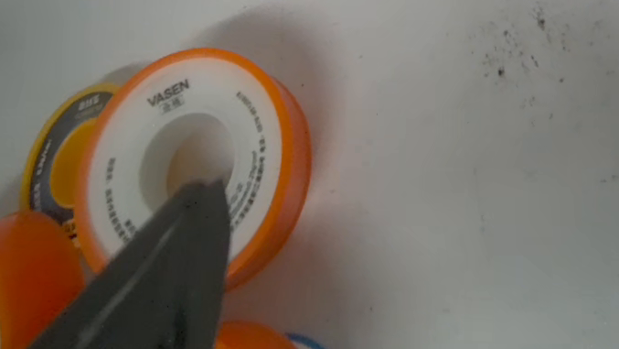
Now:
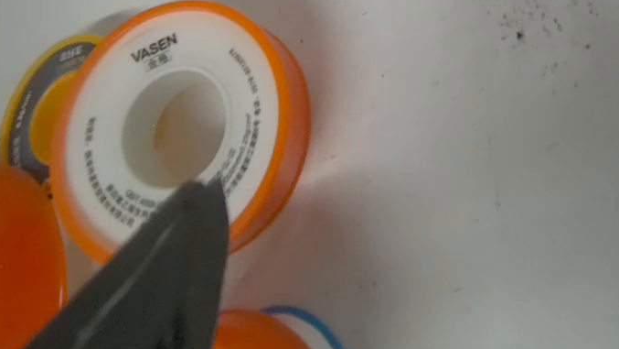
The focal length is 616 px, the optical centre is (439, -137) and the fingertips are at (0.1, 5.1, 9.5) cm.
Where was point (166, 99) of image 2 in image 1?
[179, 140]
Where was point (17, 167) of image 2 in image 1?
[38, 211]
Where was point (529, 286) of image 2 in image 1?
[513, 302]
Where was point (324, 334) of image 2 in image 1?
out of view
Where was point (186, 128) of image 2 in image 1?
[196, 167]
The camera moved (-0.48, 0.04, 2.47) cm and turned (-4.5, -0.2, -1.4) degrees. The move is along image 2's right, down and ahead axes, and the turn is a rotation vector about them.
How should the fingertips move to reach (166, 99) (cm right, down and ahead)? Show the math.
In image 1: (179, 140)
Lens distortion: small, but non-square pixels can throw off triangulation
Depth ≈ 19.9 cm
Right of the camera ≈ -8.9 cm
Down from the camera ≈ 7.1 cm
Offset = (right, down, depth) − fingertips = (-8.9, 7.1, 19.9) − (0.1, 5.1, 9.5) = (-9.0, 2.0, 10.4) cm
Would the fingertips close on that exact spot? no
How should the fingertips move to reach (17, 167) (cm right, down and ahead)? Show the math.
In image 1: (38, 211)
Lens distortion: small
Corrected for the turn = (38, 211) rotated by (4.5, 0.2, 1.4) degrees = (49, 140)
Parallax in x = 49 − 17 = 32 px
Pixels from centre = 49 − 439 = -390 px
Depth = (focal length × move right − pixels from centre × move ahead) ÷ parallax = (616 × (-0.48) − (-390) × 2.47) ÷ 32 = (-295.68 − (-963.3)) ÷ 32 = 667.62 ÷ 32 = 20.9 cm
Right of the camera ≈ -14.4 cm
Down from the camera ≈ 9.6 cm
Offset = (right, down, depth) − fingertips = (-14.4, 9.6, 20.9) − (0.1, 5.1, 9.5) = (-14.5, 4.5, 11.4) cm
Would the fingertips close on that exact spot? no
